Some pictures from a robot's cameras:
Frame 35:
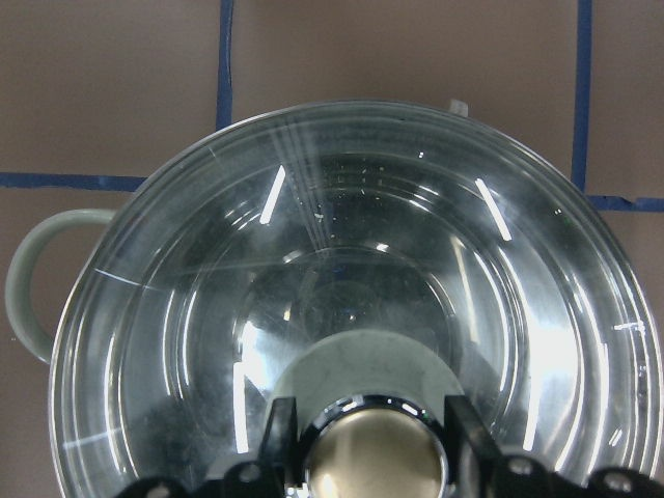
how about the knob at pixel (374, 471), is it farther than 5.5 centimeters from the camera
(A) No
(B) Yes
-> (B)
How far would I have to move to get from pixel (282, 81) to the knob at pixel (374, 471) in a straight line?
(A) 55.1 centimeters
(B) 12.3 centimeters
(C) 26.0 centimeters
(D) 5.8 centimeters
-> (C)
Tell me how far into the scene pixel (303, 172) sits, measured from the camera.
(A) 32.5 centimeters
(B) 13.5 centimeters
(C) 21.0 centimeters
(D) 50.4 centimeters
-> (C)
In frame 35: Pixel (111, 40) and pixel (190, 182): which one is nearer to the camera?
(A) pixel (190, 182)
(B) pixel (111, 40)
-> (A)
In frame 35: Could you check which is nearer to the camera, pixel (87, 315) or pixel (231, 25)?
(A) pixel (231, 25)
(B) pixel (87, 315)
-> (B)
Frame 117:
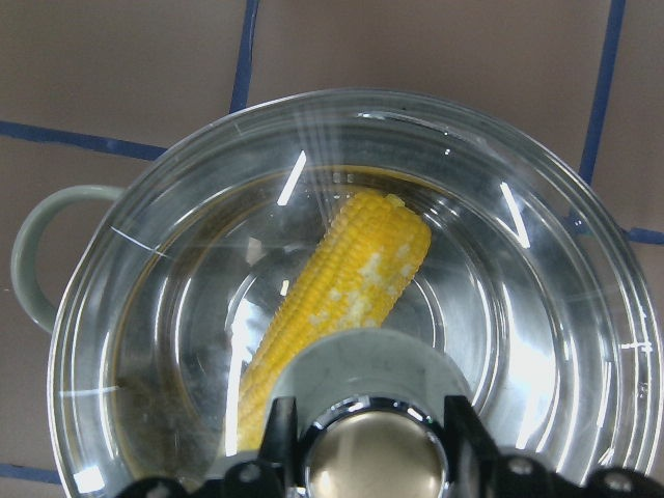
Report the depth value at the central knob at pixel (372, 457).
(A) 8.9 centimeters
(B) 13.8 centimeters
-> (B)
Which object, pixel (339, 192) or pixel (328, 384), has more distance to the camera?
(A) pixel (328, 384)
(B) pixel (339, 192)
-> (B)
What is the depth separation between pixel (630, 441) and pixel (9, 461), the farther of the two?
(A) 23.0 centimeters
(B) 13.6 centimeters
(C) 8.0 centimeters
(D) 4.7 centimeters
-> (B)
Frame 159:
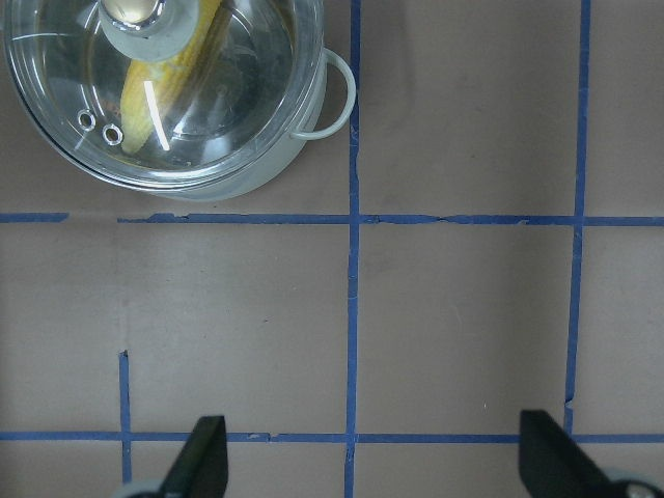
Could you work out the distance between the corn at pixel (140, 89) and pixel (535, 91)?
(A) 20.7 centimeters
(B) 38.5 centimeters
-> (B)
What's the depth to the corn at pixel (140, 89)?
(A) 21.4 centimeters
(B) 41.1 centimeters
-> (B)
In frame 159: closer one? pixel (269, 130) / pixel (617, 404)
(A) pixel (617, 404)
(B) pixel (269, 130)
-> (B)
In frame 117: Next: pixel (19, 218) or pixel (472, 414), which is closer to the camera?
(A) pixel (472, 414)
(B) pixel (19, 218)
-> (A)
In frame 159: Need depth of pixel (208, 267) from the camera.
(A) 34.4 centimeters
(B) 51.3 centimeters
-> (B)
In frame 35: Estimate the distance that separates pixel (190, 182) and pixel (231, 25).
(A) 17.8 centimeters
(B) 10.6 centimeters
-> (A)
